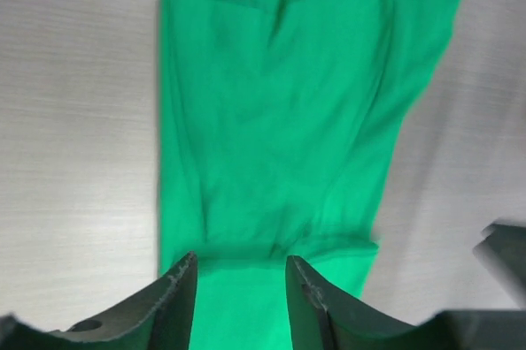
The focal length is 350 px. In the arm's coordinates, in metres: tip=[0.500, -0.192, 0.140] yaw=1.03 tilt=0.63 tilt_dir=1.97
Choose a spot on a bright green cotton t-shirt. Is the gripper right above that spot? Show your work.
Bright green cotton t-shirt: pixel (287, 95)
Spot straight below the gripper: (179, 183)
Offset right in the picture ≈ 0.081 m
Offset up in the picture ≈ 0.059 m
Picture right, in the arm's axes = (cos(yaw), sin(yaw)) = (cos(1.03), sin(1.03)) = (0.515, 0.857)
Picture up, in the arm's axes = (-sin(yaw), cos(yaw)) = (-0.857, 0.515)
Move = offset right × picture right + offset up × picture up = 0.081 × (0.515, 0.857) + 0.059 × (-0.857, 0.515) = (-0.009, 0.100) m
Target = tip + move = (0.500, -0.192) + (-0.009, 0.100) = (0.491, -0.092) m
Distance to move = √((-0.009)² + 0.100²) = 0.100 m
Lined up (within 0.02 m)? 0.100 ≥ 0.02, so no
